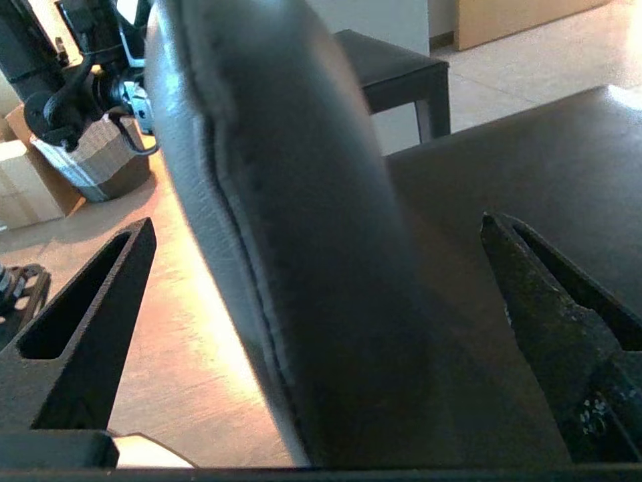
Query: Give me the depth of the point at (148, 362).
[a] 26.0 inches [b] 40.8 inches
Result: b
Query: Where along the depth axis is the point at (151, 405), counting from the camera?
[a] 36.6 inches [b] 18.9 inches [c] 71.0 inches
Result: a
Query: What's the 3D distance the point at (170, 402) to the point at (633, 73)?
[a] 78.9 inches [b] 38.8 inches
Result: a
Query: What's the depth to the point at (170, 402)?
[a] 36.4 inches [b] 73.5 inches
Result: a
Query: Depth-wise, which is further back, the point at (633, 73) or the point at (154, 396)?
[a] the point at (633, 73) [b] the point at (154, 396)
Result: a
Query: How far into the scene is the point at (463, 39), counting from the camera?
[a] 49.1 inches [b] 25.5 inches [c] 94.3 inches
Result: c
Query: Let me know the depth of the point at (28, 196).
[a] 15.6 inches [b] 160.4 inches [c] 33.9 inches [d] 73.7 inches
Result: d
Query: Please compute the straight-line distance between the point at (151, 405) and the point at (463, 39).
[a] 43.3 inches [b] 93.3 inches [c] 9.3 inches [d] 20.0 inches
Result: b
